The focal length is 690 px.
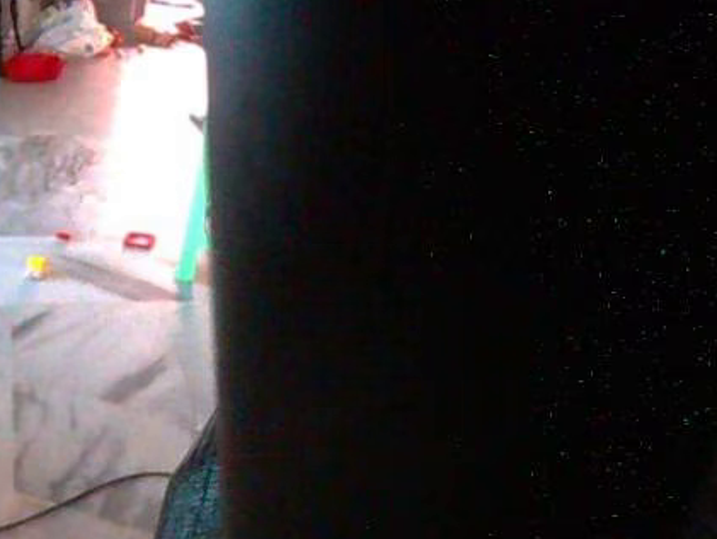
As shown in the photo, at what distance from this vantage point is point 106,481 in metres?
1.031

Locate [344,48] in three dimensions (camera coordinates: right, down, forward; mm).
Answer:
(-1, -16, 49)

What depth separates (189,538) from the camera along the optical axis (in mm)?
63

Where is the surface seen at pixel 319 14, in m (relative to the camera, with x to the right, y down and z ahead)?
(-0.003, -0.018, 0.049)

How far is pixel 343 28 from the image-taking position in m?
0.049

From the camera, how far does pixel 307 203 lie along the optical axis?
0.166ft

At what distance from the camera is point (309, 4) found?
4.8cm

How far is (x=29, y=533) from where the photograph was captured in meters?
0.935

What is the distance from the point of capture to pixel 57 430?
1104mm

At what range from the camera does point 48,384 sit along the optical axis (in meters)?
1.189

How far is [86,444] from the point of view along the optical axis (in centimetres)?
108.9

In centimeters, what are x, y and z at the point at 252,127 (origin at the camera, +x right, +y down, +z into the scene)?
(-0.8, -1.0, 4.9)
